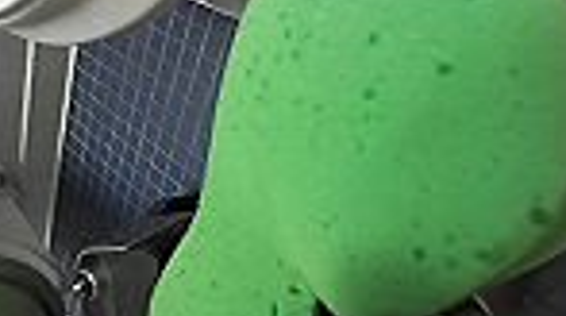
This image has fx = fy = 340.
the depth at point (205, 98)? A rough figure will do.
76 centimeters
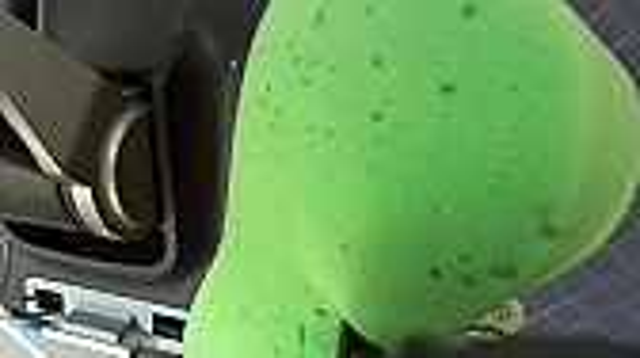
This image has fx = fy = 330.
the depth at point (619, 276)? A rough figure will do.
57 centimeters
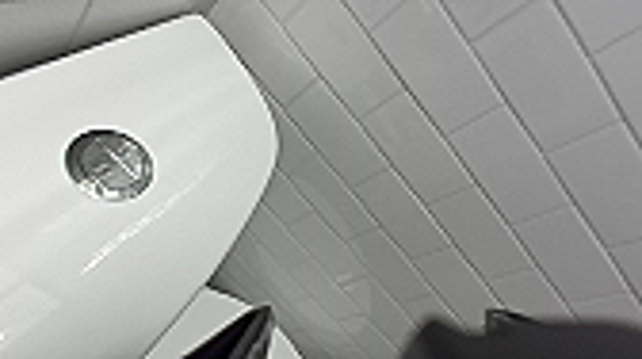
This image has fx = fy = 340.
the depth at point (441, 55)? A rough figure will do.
38 centimeters
